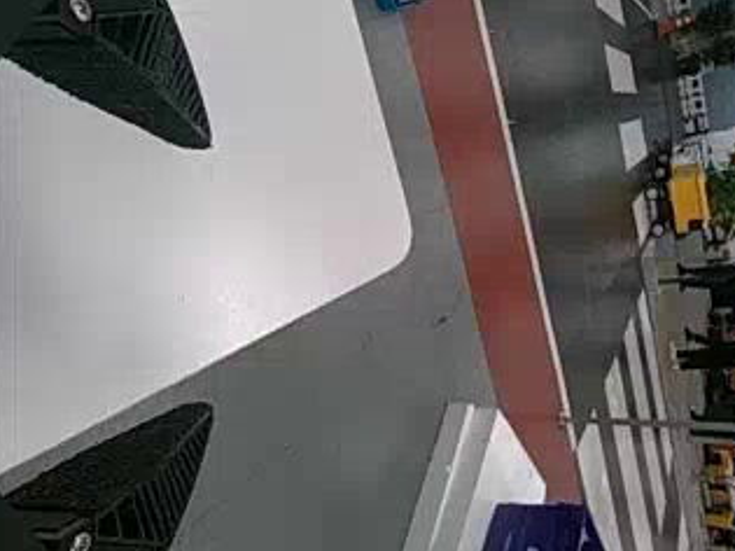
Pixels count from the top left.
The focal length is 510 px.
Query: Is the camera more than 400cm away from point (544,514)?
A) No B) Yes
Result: A
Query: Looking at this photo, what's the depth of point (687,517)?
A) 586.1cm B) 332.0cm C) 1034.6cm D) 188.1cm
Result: A
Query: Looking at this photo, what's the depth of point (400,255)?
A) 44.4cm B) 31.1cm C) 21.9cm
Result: A
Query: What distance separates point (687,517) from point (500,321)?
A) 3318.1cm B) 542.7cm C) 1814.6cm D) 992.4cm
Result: B
